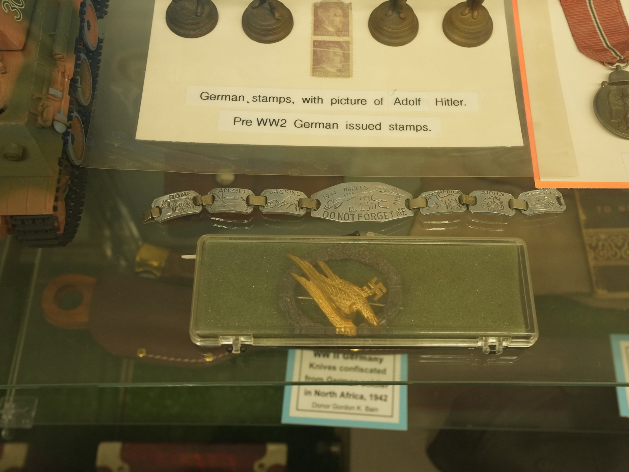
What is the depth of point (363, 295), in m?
0.329
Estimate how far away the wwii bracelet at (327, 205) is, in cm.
36.2
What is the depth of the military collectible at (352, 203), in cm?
36.2
